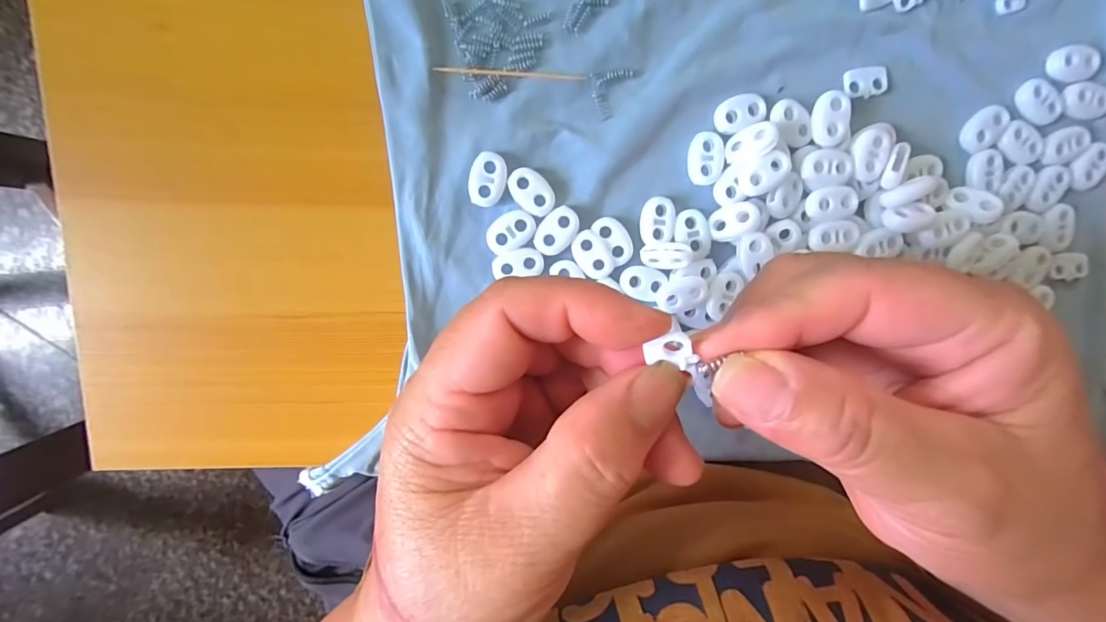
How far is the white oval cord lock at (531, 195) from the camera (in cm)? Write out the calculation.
Edge pixels: (512, 172), (550, 211)
Real span ≈ 2.3 cm
Span in the image = √((550 - 512)² + (211 - 172)²) = 54 px
Focal length ≈ 470 px
Depth = focal length × real span / span in the image = 470 × 2.3 / 54 = 20.0 cm
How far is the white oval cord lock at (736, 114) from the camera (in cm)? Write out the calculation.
Edge pixels: (713, 123), (765, 100)
Real span ≈ 2.4 cm
Span in the image = √((765 - 713)² + (123 - 100)²) = 57 px
Depth = focal length × real span / span in the image = 470 × 2.4 / 57 = 19.8 cm
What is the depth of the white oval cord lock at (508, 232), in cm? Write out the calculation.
Edge pixels: (487, 243), (534, 219)
Real span ≈ 2.3 cm
Span in the image = √((534 - 487)² + (243 - 219)²) = 53 px
Depth = focal length × real span / span in the image = 470 × 2.3 / 53 = 20.4 cm
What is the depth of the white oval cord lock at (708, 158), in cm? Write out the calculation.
Edge pixels: (705, 130), (705, 185)
Real span ≈ 2.4 cm
Span in the image = 185 - 130 = 55 px
Depth = focal length × real span / span in the image = 470 × 2.4 / 55 = 20.5 cm
